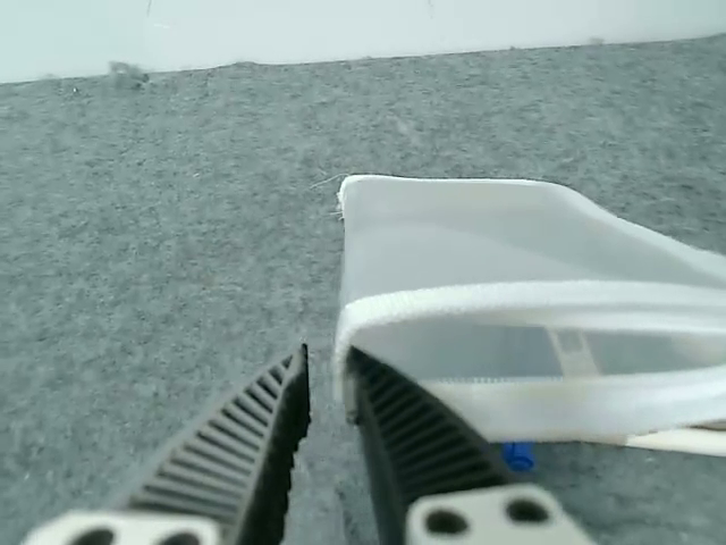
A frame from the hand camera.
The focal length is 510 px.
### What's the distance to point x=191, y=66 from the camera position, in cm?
47.4

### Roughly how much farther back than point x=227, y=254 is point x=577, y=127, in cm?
7.4

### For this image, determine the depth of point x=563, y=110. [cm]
40.4

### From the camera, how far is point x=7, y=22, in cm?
43.5

